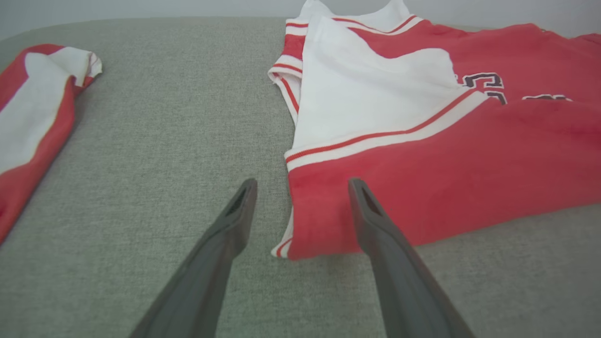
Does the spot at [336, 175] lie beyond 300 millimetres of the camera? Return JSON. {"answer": false}
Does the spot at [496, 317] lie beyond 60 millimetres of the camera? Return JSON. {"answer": true}
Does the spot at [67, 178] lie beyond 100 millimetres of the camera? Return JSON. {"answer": true}
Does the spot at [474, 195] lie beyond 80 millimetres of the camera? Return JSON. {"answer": true}
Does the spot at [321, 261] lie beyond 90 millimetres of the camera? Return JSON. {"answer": true}
